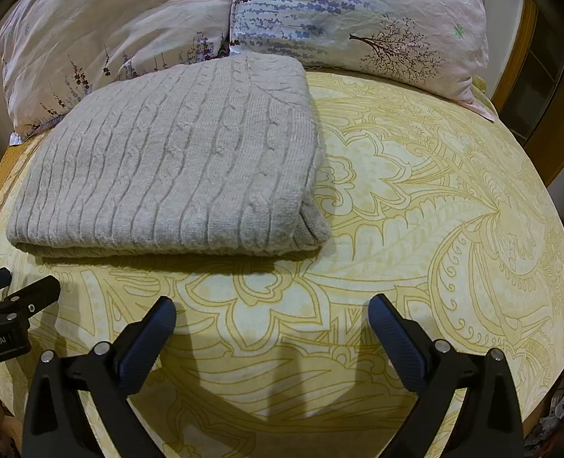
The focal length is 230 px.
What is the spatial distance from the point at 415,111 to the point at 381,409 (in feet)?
0.980

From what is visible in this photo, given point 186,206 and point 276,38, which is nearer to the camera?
point 186,206

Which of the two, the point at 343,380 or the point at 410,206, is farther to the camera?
the point at 410,206

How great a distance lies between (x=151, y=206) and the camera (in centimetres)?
10.3

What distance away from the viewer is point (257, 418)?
0.269ft

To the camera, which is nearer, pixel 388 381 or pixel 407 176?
pixel 388 381

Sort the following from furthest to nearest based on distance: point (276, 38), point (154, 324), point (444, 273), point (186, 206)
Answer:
point (276, 38) → point (444, 273) → point (186, 206) → point (154, 324)

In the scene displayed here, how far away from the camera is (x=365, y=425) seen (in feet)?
0.262

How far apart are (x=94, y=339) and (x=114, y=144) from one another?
12.5cm

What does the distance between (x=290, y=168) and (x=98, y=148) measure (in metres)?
0.130

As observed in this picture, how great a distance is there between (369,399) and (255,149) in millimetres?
143

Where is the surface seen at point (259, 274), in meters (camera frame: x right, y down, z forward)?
(-0.012, 0.024, 0.120)

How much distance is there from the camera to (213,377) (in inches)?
3.60

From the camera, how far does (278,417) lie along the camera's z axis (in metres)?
0.083

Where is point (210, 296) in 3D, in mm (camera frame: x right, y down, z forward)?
(-37, 35, 113)

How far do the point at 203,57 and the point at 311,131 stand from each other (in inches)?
9.84

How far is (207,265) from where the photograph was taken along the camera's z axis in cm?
12.1

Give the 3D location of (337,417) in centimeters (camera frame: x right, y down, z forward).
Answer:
(2.8, 9.2, 8.3)

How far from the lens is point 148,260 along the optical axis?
0.397 feet

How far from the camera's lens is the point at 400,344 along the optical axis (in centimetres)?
7.4

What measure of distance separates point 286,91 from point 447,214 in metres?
0.150

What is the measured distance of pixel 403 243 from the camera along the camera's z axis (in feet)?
0.442

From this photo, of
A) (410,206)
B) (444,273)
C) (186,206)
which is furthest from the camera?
(410,206)
